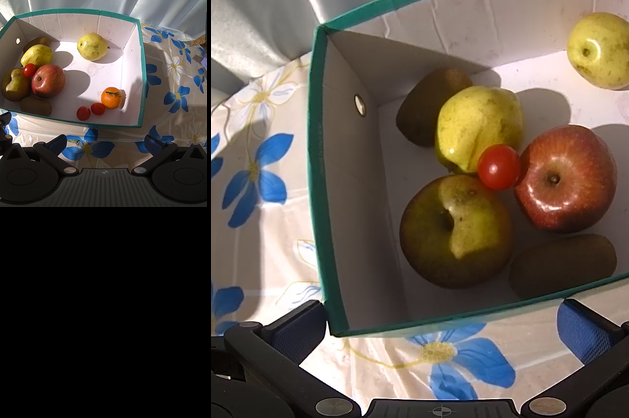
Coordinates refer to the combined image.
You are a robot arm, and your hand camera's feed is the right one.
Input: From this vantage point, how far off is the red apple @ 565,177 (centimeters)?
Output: I'd estimate 20.3 centimeters.
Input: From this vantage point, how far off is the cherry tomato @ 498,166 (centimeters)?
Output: I'd estimate 20.8 centimeters.
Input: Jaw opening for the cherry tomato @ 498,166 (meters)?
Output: About 0.027 meters across.
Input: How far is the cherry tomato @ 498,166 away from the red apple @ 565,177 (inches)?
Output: Just about 1.6 inches.
